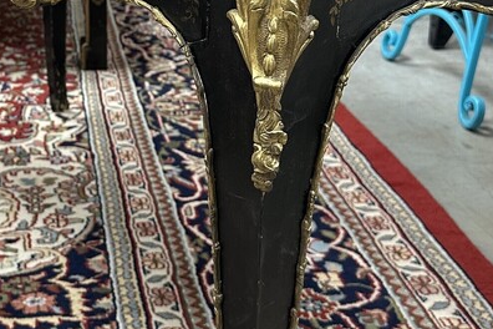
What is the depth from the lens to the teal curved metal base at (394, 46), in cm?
224.0
